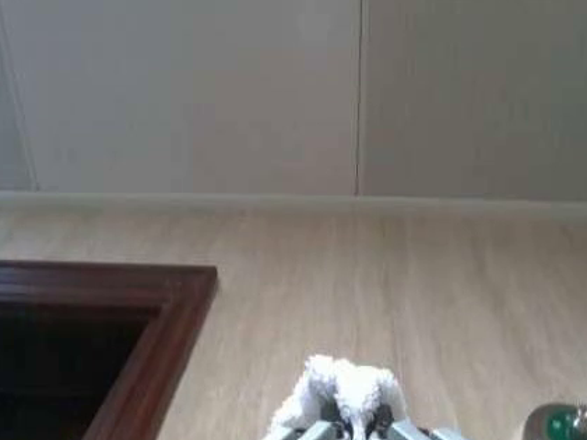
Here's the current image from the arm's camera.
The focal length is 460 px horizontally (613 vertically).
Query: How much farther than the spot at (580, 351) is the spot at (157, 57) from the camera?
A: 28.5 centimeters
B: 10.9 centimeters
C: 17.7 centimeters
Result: A
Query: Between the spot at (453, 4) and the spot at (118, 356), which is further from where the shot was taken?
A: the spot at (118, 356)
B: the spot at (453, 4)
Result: B
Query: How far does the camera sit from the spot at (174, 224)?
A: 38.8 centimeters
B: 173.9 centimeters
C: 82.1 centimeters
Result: C
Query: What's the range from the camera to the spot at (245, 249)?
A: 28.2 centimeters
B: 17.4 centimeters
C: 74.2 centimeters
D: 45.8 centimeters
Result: C
